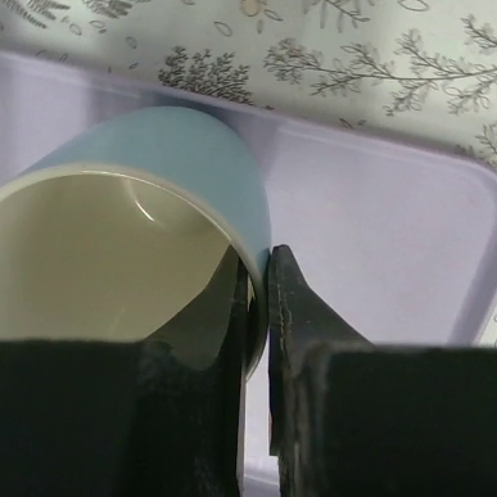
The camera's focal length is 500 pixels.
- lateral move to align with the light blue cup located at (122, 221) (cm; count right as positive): -5
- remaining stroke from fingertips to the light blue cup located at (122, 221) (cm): 3
